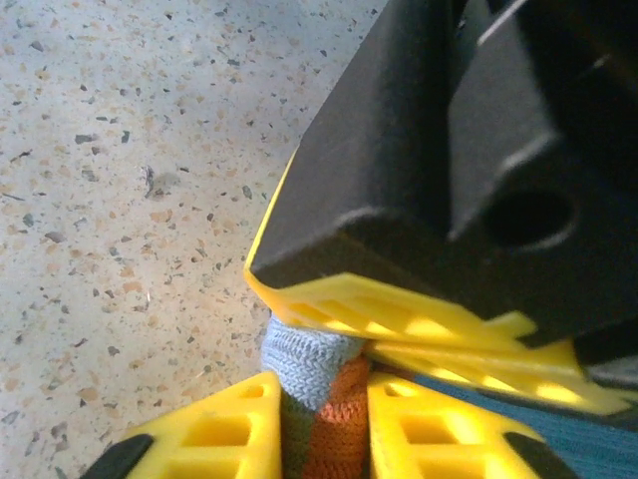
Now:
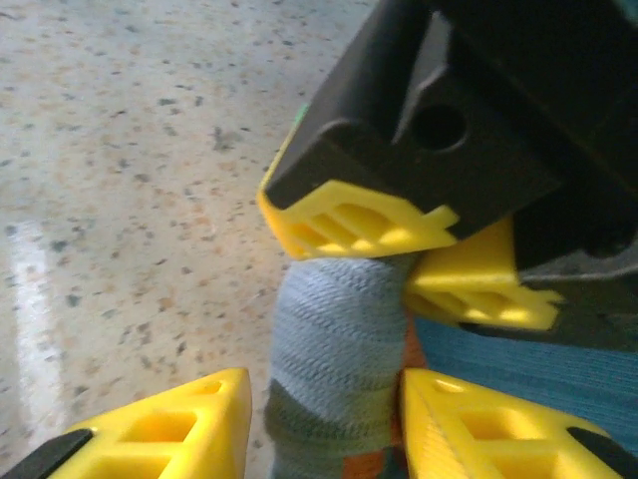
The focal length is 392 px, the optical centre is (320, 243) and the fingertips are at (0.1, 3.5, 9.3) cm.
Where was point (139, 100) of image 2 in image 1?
[49, 137]
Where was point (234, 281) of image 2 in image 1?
[173, 359]
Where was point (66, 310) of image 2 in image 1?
out of view
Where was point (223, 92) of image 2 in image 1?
[156, 124]
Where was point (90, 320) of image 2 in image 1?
out of view
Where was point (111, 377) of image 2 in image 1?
out of view
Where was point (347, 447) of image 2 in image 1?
out of view
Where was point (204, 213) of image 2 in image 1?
[135, 276]
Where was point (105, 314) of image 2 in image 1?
[5, 419]
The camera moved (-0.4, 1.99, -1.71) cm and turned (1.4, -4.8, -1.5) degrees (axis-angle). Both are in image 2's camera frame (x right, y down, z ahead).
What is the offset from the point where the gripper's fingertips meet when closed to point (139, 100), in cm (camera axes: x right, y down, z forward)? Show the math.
Same point in image 1: (49, 137)
Lens distortion: small
Without the rotation = (49, 137) rotated by (-1.4, 4.8, 1.5) degrees = (99, 146)
Parallax in y = 146 - 100 = 46 px
Pixels from centre = 146 - 243 = -97 px
Depth = (focal length * move down - pixels from centre * move ahead) / parallax = (392 * 1.99 - (-97) * (-1.71)) / 46 = (780.08 - 165.87) / 46 = 614.21 / 46 = 13.4 cm
Right of the camera = (x - centre x) * depth / focal length = (139 - 320) * 13.4 / 392 = -6.2 cm
Down from the camera = (y - centre y) * depth / focal length = (100 - 243) * 13.4 / 392 = -4.9 cm
Offset = (right, down, depth) - fingertips = (-6.2, -4.9, 13.4) - (0.1, 3.5, 9.3) = (-6.3, -8.4, 4.1) cm
Would closing now pinch that exact spot? no
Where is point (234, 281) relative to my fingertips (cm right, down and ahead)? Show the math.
Same point in image 1: (173, 359)
Lens distortion: small
Without the rotation = (173, 359) rotated by (-1.4, 4.8, 1.5) degrees = (205, 363)
Parallax in y = 363 - 281 = 82 px
Pixels from centre = 363 - 243 = 120 px
Depth = (focal length * move down - pixels from centre * move ahead) / parallax = (392 * 1.99 - 120 * (-1.71)) / 82 = (780.08 - (-205.2)) / 82 = 985.28 / 82 = 12.0 cm
Right of the camera = (x - centre x) * depth / focal length = (234 - 320) * 12.0 / 392 = -2.6 cm
Down from the camera = (y - centre y) * depth / focal length = (281 - 243) * 12.0 / 392 = 1.2 cm
Offset = (right, down, depth) - fingertips = (-2.6, 1.2, 12.0) - (0.1, 3.5, 9.3) = (-2.7, -2.3, 2.7) cm
Would closing now pinch that exact spot? no
